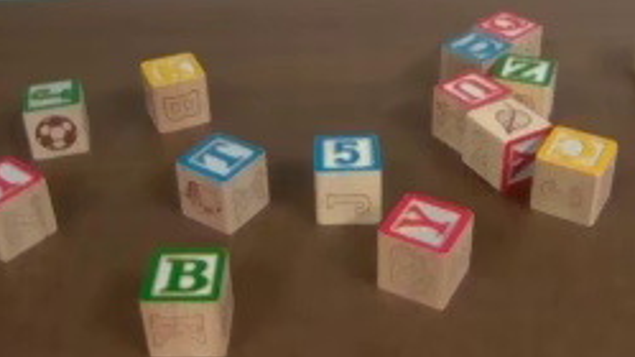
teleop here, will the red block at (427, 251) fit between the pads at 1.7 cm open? No.
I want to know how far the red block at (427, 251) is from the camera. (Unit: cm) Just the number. 32.2
